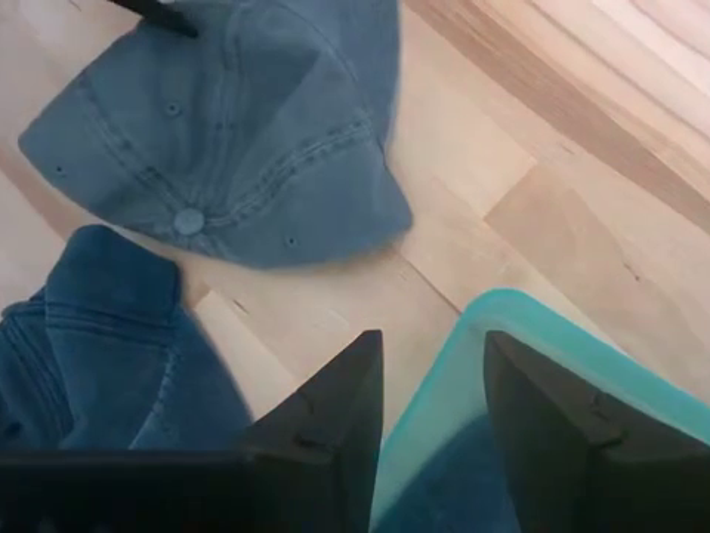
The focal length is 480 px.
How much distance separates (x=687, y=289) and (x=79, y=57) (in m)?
0.396

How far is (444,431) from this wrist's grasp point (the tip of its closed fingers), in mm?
165

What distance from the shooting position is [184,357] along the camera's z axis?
272 millimetres

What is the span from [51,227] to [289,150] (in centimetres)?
17.6

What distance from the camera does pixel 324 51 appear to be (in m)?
0.235

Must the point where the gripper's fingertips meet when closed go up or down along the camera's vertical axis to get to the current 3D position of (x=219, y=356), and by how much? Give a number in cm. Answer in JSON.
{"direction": "down", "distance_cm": 3.2}

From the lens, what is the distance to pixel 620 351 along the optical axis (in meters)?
0.244

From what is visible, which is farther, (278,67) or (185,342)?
(185,342)

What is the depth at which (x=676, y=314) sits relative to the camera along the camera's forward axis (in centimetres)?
24.1

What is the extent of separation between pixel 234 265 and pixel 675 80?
27.4 cm

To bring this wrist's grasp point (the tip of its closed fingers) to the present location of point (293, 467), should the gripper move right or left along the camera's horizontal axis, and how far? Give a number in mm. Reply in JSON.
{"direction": "left", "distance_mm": 25}

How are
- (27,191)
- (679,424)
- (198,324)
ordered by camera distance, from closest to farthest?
(679,424), (198,324), (27,191)

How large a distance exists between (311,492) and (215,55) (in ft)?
0.791

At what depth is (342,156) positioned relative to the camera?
0.768 ft

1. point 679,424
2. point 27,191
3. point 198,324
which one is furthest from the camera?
point 27,191

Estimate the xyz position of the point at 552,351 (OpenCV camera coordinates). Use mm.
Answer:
(107, 46, 250)

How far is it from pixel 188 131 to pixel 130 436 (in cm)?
15.5

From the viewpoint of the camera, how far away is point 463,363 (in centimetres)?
25.7

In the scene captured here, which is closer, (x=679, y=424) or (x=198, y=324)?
(x=679, y=424)

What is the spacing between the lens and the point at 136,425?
0.248 metres

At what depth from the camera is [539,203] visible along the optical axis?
0.857 feet

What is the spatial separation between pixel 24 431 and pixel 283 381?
0.144 meters

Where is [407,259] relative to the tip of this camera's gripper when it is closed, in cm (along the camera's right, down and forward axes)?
(1.1, -2.3, 16.2)

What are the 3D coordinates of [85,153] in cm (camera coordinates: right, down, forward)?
(-13.5, -5.7, 25.2)

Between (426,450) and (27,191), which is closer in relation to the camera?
(426,450)

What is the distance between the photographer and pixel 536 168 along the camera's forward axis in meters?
0.264

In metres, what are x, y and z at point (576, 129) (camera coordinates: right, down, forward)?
(0.126, -0.078, 0.263)
